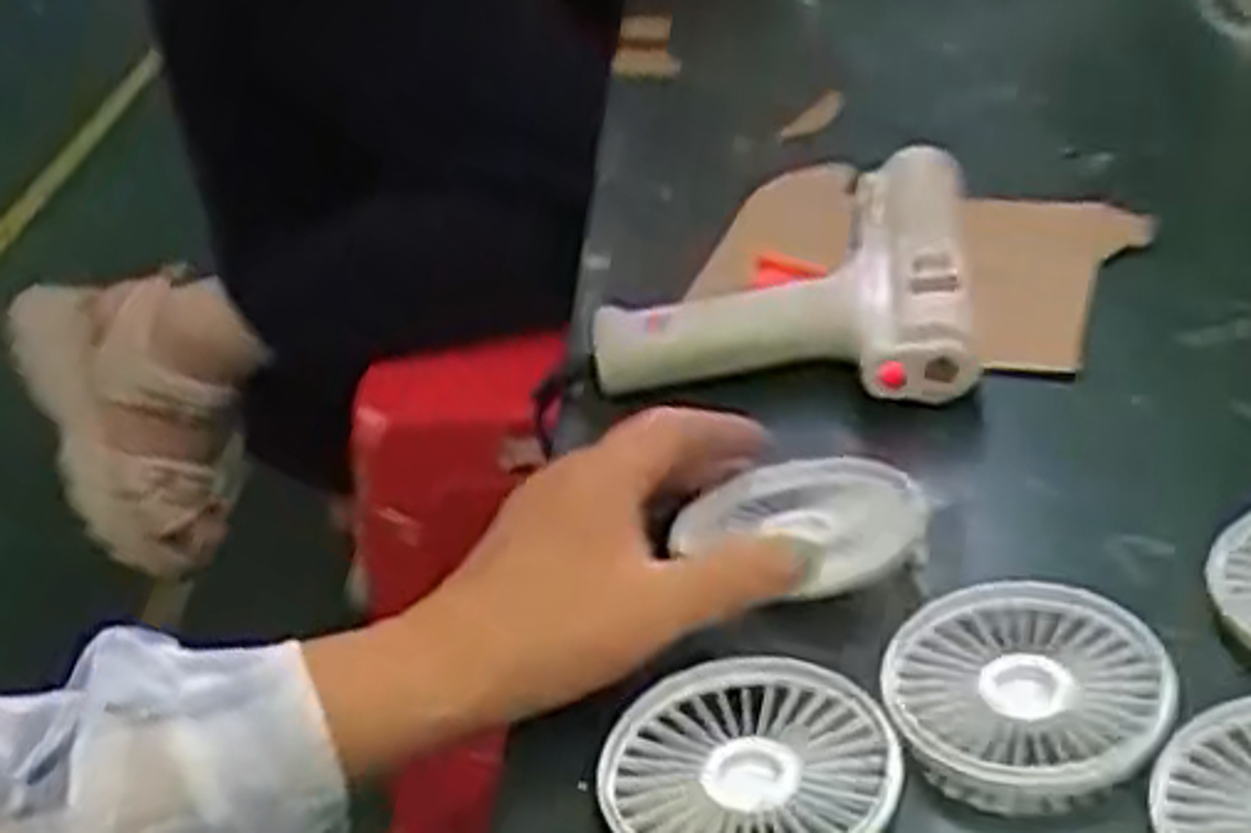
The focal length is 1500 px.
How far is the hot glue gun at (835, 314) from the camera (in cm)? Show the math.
Edge pixels: (594, 314), (974, 314)
Actual span ≈ 17.7 cm
Apparent span = 974 - 594 = 380 px
Distance from the camera = focal length · actual span / apparent span = 1500 · 17.7 / 380 = 69.9 cm
